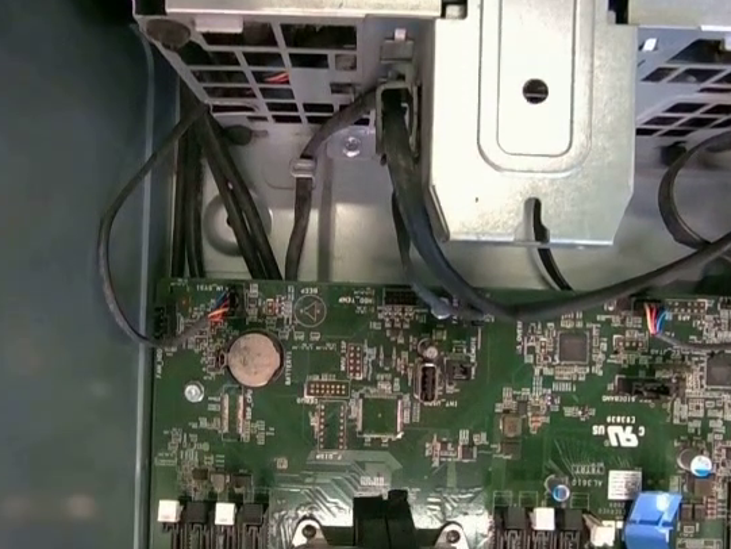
Operator: Work out how far the surface at (439, 342) is from the camera's viewpoint. Answer in inches. Round it. Format: JSON
Robot: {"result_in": 8}
Operator: Work out how far the surface at (700, 432) is from the camera's viewpoint. Answer in inches. Round it. Format: JSON
Robot: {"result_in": 8}
Operator: Work out how far the surface at (124, 245) is from the camera's viewpoint. Answer in inches. Round it. Format: JSON
Robot: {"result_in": 7}
Operator: Work out how far the surface at (129, 455) is from the camera's viewpoint. Answer in inches. Round it. Format: JSON
Robot: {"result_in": 7}
